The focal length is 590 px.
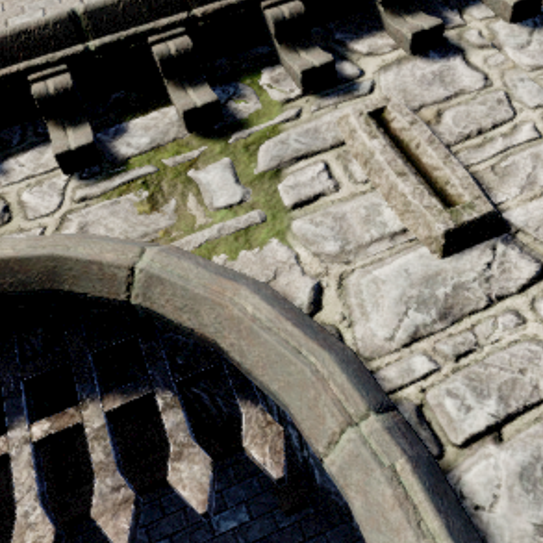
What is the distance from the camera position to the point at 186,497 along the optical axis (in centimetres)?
364

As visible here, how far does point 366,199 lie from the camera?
411 centimetres

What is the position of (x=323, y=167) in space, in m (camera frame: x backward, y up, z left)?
(-4.35, 0.76, -0.39)

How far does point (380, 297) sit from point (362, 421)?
3.07 feet

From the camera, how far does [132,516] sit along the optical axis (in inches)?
143

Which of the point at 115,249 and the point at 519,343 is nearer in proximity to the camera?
the point at 519,343

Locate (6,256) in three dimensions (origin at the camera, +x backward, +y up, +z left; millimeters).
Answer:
(-3900, 92, 1682)

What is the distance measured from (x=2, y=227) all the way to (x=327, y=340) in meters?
2.62

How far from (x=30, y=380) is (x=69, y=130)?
6.40 ft

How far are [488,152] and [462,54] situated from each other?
122 centimetres

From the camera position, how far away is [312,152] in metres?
4.46

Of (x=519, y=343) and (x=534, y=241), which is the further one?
(x=534, y=241)

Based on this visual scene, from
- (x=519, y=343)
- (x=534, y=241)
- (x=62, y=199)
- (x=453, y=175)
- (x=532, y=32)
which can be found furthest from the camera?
(x=532, y=32)

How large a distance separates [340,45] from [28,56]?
2.62 meters

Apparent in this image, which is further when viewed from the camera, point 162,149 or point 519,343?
point 162,149

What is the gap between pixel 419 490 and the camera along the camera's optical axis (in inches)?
105

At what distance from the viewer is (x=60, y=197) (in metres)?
4.53

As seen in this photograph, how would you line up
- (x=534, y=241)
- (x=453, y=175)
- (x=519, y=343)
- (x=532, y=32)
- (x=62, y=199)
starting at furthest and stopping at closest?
(x=532, y=32) > (x=62, y=199) > (x=453, y=175) > (x=534, y=241) > (x=519, y=343)

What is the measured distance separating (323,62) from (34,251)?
8.67ft

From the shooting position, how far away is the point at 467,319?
3.42 metres

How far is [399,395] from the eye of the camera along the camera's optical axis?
3197 mm

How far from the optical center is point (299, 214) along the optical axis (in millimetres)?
4104

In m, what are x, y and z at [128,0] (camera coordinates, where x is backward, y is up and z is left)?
(-5.12, 2.28, 1.19)
